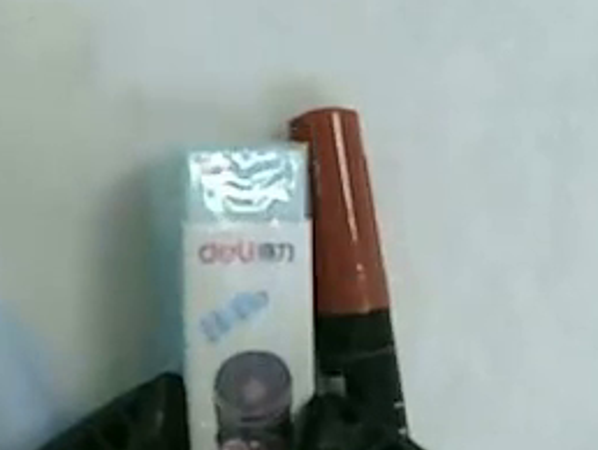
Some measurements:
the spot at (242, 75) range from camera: 13.6 cm
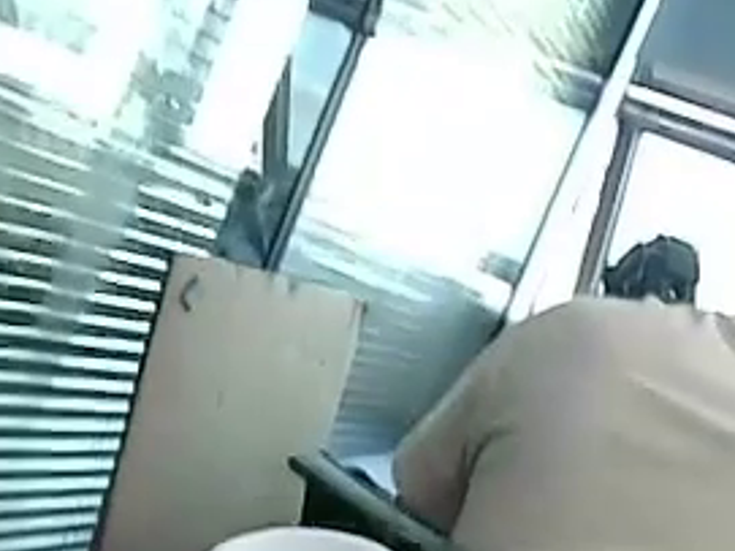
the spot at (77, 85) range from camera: 108.7 cm
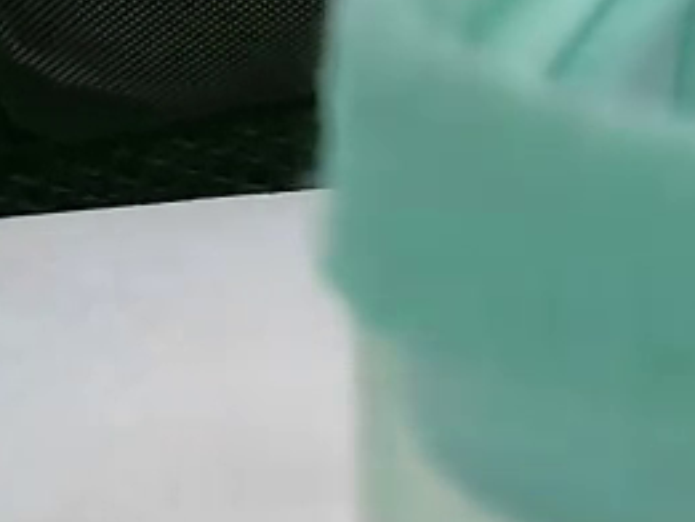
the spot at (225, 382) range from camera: 34.7 cm
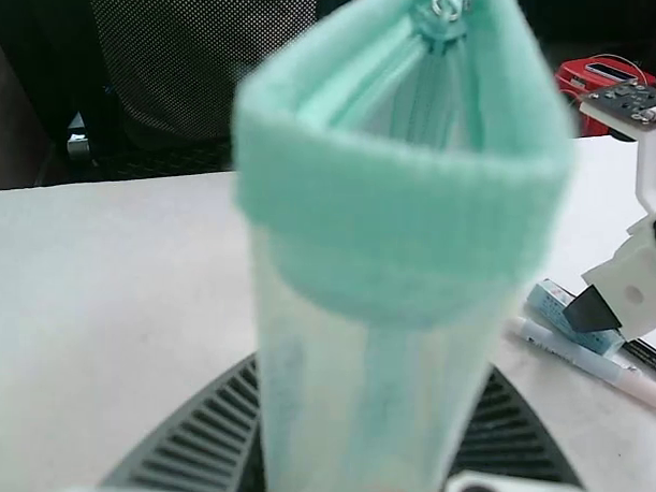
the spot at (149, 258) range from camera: 33.6 cm
